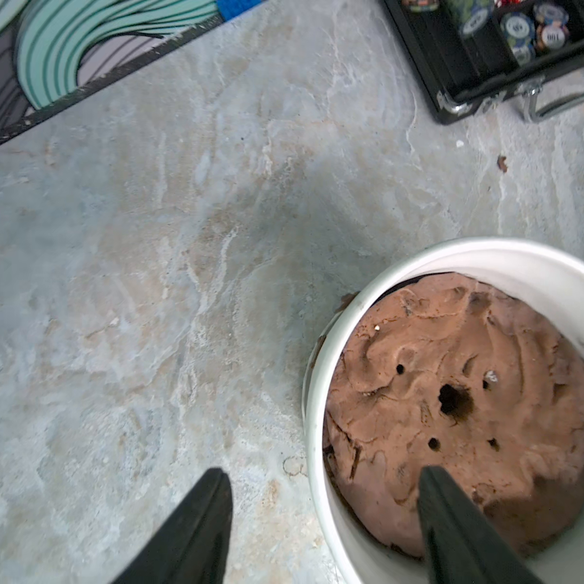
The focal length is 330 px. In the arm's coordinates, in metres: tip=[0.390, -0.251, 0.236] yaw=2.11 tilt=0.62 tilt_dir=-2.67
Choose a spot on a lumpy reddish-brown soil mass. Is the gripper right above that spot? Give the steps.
Lumpy reddish-brown soil mass: at (462, 384)
Spot straight below the gripper: (320, 423)
Offset right in the image ≈ 0.096 m
Offset up in the image ≈ 0.012 m
Image right, in the arm's axes = (cos(yaw), sin(yaw)) = (cos(2.11), sin(2.11)) = (-0.513, 0.858)
Image up, in the arm's axes = (-sin(yaw), cos(yaw)) = (-0.858, -0.513)
Move = offset right · image right + offset up · image up = 0.096 · (-0.513, 0.858) + 0.012 · (-0.858, -0.513) = (-0.060, 0.076) m
New position = tip + move = (0.390, -0.251) + (-0.060, 0.076) = (0.330, -0.175) m
Distance to move = √((-0.060)² + 0.076²) = 0.097 m
Lined up (within 0.02 m)? 0.097 ≥ 0.02, so no
